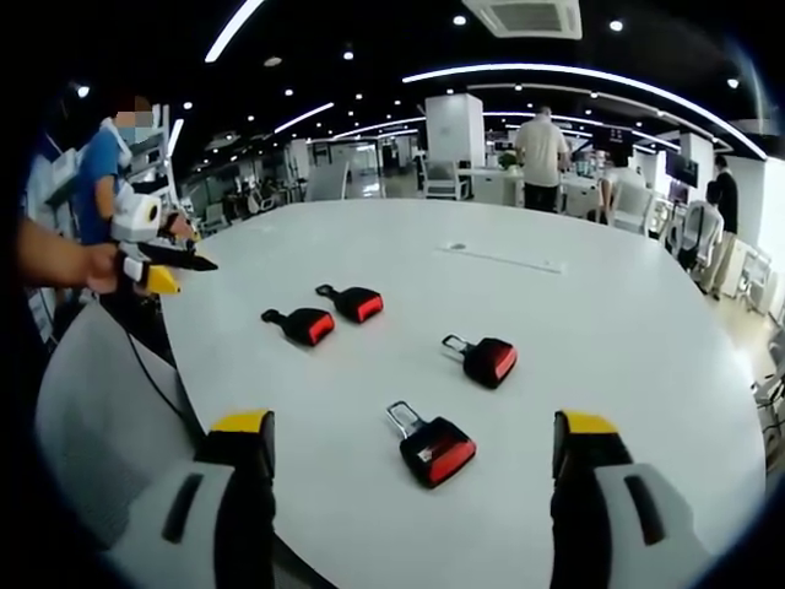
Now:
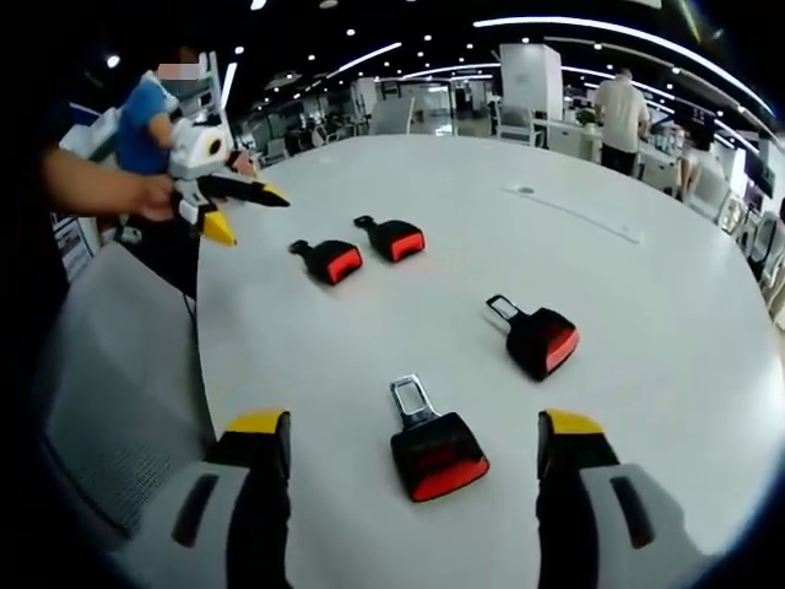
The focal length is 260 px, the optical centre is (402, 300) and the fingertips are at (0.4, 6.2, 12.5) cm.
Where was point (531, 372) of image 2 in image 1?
[486, 383]
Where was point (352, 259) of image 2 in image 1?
[326, 323]
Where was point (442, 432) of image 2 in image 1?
[436, 431]
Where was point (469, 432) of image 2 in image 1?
[455, 427]
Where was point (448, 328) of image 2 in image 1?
[415, 365]
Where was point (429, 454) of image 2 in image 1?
[432, 445]
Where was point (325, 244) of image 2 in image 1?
[298, 312]
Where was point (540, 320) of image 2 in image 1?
[485, 347]
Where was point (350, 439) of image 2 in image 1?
[362, 456]
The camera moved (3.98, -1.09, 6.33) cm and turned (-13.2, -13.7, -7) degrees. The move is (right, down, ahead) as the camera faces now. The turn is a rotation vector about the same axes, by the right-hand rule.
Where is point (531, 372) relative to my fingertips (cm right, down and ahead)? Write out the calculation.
In image 1: (486, 383)
Lens distortion: noticeable, but triangulation still works here
Without the rotation = (486, 383) rotated by (13.2, 13.7, 7) degrees = (547, 340)
Shift in y = 340 - 372 = -32 px
Pixels from centre = 340 - 300 = 40 px
Depth = (focal length × move down - pixels from centre × move ahead) / shift = (260 × (-1.09) - 40 × 6.33) / (-32) = (-283.4 - 253.2) / (-32) = -536.6 / (-32) = 16.8 cm
Right of the camera ≈ 9.4 cm
Down from the camera ≈ 5.2 cm
Offset = (right, down, depth) - fingertips = (9.4, 5.2, 16.8) - (0.4, 6.2, 12.5) = (9.0, -1.0, 4.3) cm
Between the fingers? no
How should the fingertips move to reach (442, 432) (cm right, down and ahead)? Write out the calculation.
In image 1: (436, 431)
Lens distortion: small
Without the rotation = (436, 431) rotated by (13.2, 13.7, 7) degrees = (484, 374)
Shift in y = 374 - 432 = -58 px
Pixels from centre = 374 - 300 = 74 px
Depth = (focal length × move down - pixels from centre × move ahead) / shift = (260 × (-1.09) - 74 × 6.33) / (-58) = (-283.4 - 468.42) / (-58) = -751.82 / (-58) = 13.0 cm
Right of the camera ≈ 2.2 cm
Down from the camera ≈ 7.4 cm
Offset = (right, down, depth) - fingertips = (2.2, 7.4, 13.0) - (0.4, 6.2, 12.5) = (1.8, 1.2, 0.5) cm
Between the fingers? maybe
